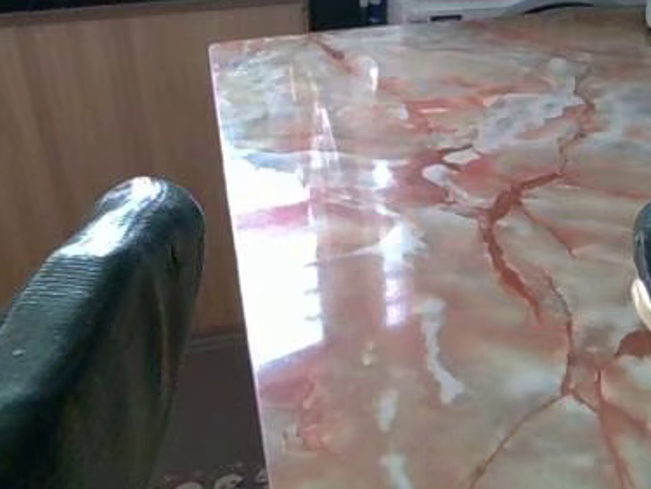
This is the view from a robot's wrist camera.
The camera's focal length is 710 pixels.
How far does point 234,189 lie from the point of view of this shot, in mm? 404 millimetres from the camera.
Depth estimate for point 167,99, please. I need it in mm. Roughly 955 millimetres.
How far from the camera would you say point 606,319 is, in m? The camera is 0.269 metres from point 606,319.
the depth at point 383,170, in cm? The depth is 40.9 centimetres.
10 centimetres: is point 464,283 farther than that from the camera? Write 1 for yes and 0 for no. 1
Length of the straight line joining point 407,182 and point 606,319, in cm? They're about 15.2 centimetres apart.
